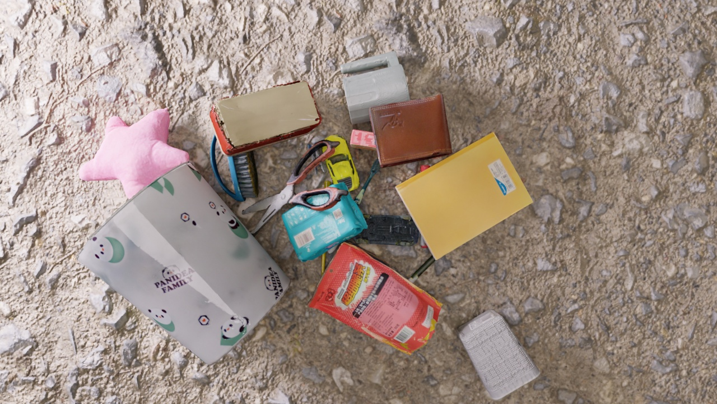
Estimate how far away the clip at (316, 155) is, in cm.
90.2
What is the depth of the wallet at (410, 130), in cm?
82.3
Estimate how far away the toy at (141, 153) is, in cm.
86.8
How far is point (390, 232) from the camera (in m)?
0.88
